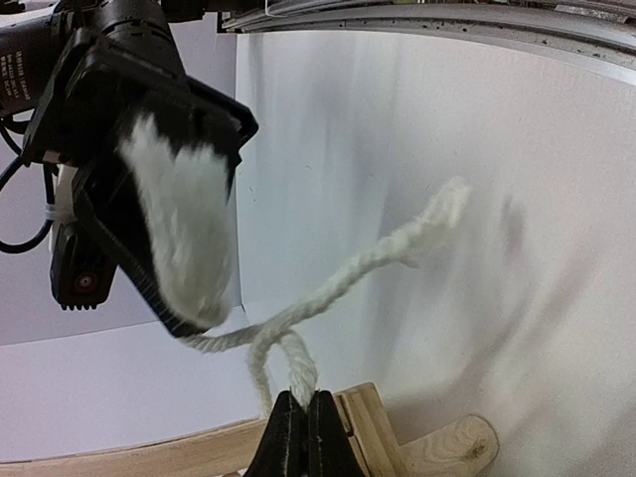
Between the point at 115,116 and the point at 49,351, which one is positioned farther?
the point at 49,351

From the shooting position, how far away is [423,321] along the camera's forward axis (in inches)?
8.76

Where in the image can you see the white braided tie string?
(348,268)

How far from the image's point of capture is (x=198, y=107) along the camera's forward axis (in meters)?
0.11

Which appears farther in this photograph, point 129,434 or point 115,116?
point 129,434

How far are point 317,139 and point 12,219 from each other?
75.0 centimetres

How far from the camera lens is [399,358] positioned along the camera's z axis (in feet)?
0.84

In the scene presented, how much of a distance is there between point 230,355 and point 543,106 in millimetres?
860

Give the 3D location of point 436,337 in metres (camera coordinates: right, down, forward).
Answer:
(0.087, 0.071, 0.211)

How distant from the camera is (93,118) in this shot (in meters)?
0.10

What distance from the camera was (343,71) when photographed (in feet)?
0.88

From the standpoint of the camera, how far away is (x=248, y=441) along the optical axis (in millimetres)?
110

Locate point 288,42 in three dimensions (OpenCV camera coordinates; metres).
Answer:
(-0.024, -0.229, 0.364)

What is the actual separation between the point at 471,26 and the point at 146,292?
19.7 cm

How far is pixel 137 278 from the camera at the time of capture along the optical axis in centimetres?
10.7

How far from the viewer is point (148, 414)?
0.65 meters

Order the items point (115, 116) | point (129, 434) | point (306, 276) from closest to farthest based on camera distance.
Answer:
point (115, 116) → point (306, 276) → point (129, 434)

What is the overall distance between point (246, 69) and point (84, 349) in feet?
2.72
